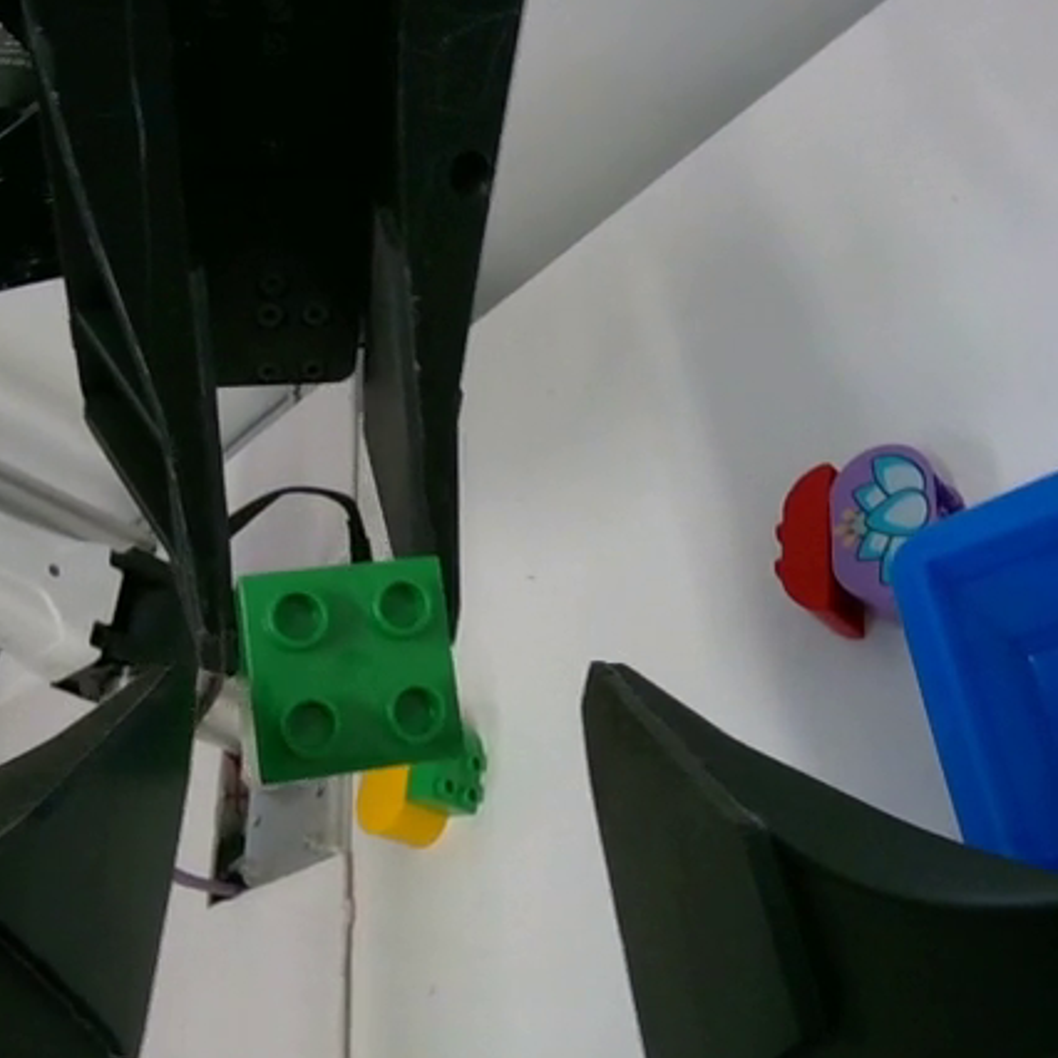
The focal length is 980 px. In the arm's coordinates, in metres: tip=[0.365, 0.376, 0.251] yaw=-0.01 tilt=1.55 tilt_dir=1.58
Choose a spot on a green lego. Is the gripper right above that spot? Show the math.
Green lego: pixel (346, 644)
Where the gripper would land: (387, 685)
Offset right in the image ≈ -0.001 m
Offset up in the image ≈ 0.004 m
Image right, in the arm's axes = (cos(yaw), sin(yaw)) = (cos(-0.01), sin(-0.01)) = (1.000, -0.010)
Image up, in the arm's axes = (-sin(yaw), cos(yaw)) = (0.010, 1.000)
Move = offset right * image right + offset up * image up = -0.001 * (1.000, -0.010) + 0.004 * (0.010, 1.000) = (-0.001, 0.004) m
Goal = tip + move = (0.365, 0.376) + (-0.001, 0.004) = (0.364, 0.380) m
Length of the move = sqrt((-0.001)^2 + 0.004^2) = 0.004 m
Lined up (within 0.02 m)? 0.004 < 0.02, so yes
